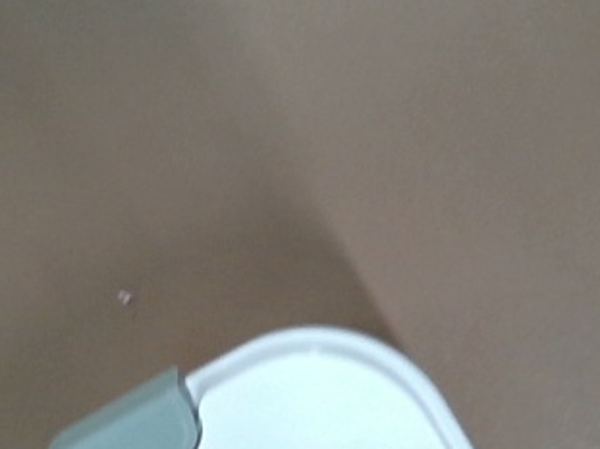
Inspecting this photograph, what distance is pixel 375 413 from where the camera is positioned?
0.28 m

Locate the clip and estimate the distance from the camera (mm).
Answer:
(122,436), 290 mm

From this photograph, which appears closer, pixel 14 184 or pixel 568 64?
pixel 568 64

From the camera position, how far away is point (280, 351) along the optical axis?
290 millimetres

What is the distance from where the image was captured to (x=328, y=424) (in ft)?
0.94

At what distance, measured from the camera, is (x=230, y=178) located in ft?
1.47

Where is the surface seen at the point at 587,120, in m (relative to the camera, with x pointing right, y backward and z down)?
(0.162, -0.422, -0.058)

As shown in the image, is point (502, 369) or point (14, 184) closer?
point (502, 369)

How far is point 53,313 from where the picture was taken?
0.46m

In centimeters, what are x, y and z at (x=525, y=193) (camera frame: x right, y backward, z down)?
(12.9, -42.7, -1.7)

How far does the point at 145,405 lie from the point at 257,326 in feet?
0.53

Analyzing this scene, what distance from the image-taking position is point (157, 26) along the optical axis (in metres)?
0.45

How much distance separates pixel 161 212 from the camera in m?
0.45

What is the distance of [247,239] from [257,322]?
0.05 m

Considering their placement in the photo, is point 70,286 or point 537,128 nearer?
point 537,128

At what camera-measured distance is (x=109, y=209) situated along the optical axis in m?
0.46

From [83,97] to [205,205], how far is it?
0.309 ft
